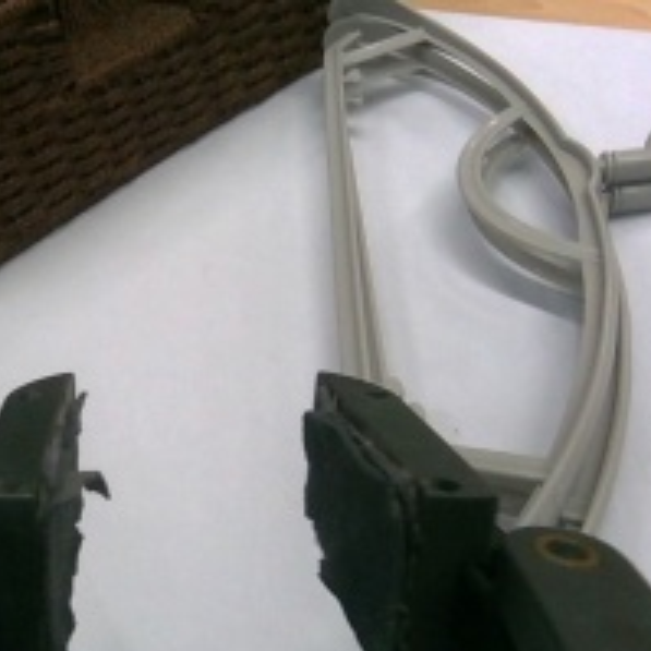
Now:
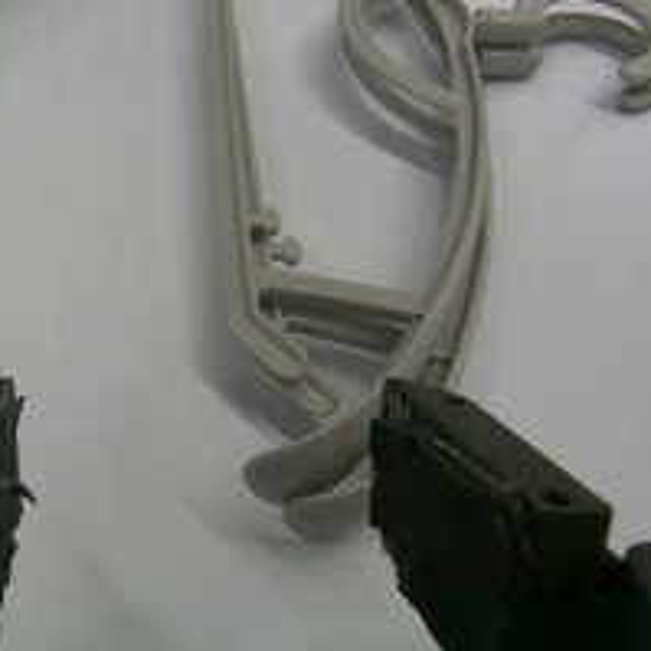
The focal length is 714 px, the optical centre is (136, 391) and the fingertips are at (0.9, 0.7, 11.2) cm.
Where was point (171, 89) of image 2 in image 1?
[304, 261]
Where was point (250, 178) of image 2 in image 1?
[371, 330]
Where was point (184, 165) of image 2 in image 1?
[316, 332]
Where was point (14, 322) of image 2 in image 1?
[167, 494]
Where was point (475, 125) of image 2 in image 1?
[601, 265]
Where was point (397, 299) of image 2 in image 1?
[530, 462]
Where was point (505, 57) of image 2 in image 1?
[642, 192]
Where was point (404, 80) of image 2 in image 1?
[519, 233]
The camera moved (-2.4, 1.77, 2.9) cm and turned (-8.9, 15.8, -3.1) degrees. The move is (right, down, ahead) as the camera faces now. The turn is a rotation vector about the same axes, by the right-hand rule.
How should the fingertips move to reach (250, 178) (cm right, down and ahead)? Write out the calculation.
Match in image 1: (371, 330)
Lens distortion: small
Corrected for the turn = (371, 330) rotated by (8.9, -15.8, 3.1) degrees = (175, 229)
Disparity in x = 175 - 250 = -75 px
Pixels from centre = 175 - 136 = 39 px
Depth = (focal length * move right - pixels from centre * move ahead) / disparity = (714 * (-2.4) - 39 * 2.9) / (-75) = (-1713.6 - 113.1) / (-75) = -1826.7 / (-75) = 24.4 cm
Right of the camera = (x - centre x) * depth / focal length = (250 - 136) * 24.4 / 714 = 3.9 cm
Down from the camera = (y - centre y) * depth / focal length = (178 - 391) * 24.4 / 714 = -7.3 cm
From the fingertips = (right, down, depth) - fingertips = (3.9, -7.3, 24.4) - (0.9, 0.7, 11.2) = (3.0, -8.0, 13.2) cm
Between the fingers? no
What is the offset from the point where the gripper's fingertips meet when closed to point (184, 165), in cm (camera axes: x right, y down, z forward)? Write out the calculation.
Match in image 1: (316, 332)
Lens distortion: small
Corrected for the turn = (316, 332) rotated by (8.9, -15.8, 3.1) degrees = (123, 226)
Disparity in x = 123 - 184 = -61 px
Pixels from centre = 123 - 136 = -13 px
Depth = (focal length * move right - pixels from centre * move ahead) / disparity = (714 * (-2.4) - (-13) * 2.9) / (-61) = (-1713.6 - (-37.7)) / (-61) = -1675.9 / (-61) = 27.5 cm
Right of the camera = (x - centre x) * depth / focal length = (184 - 136) * 27.5 / 714 = 1.8 cm
Down from the camera = (y - centre y) * depth / focal length = (165 - 391) * 27.5 / 714 = -8.7 cm
From the fingertips = (right, down, depth) - fingertips = (1.8, -8.7, 27.5) - (0.9, 0.7, 11.2) = (0.9, -9.4, 16.3) cm
Between the fingers? no
